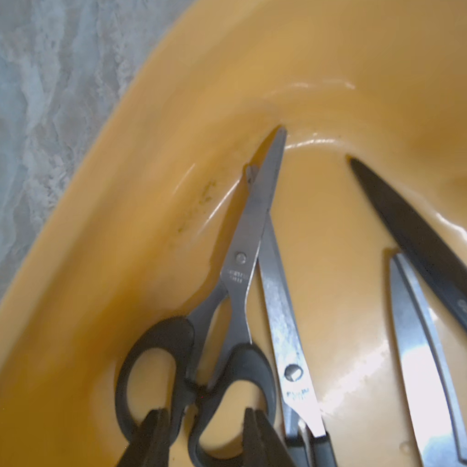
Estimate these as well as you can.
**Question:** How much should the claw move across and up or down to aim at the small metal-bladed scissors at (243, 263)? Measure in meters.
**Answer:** 0.011 m to the right; 0.032 m up

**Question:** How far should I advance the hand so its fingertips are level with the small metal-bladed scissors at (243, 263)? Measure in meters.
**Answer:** 0.030 m

